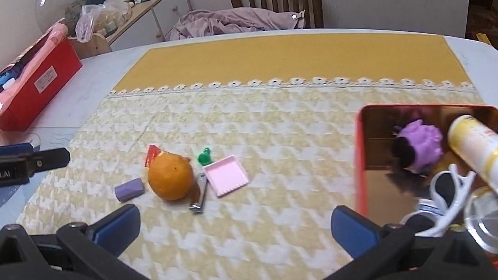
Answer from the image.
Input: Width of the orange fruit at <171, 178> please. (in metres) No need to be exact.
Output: The orange fruit at <171, 178>: about 0.05 m.
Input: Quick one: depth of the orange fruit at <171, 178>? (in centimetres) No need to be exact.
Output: 31 cm, roughly.
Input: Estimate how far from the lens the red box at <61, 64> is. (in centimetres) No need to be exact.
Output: It's 70 cm away.
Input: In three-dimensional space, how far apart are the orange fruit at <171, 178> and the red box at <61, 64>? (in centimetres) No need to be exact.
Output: Around 62 cm.
